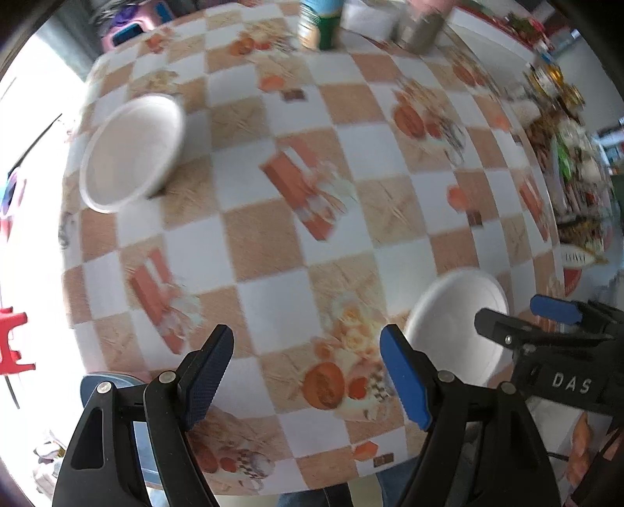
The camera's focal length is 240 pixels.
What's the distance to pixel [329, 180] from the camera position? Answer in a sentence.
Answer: Looking through the camera, pixel [329, 180] is about 215 mm away.
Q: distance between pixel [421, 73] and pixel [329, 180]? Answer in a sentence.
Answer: Measured point to point, pixel [421, 73] and pixel [329, 180] are 240 mm apart.
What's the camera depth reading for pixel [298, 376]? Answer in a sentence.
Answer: Pixel [298, 376] lies at roughly 206 mm from the camera.
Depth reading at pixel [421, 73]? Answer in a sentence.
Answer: Seen from the camera, pixel [421, 73] lies at a depth of 231 mm.
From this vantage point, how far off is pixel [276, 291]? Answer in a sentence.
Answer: Along the camera's viewing axis, pixel [276, 291] is 208 mm out.
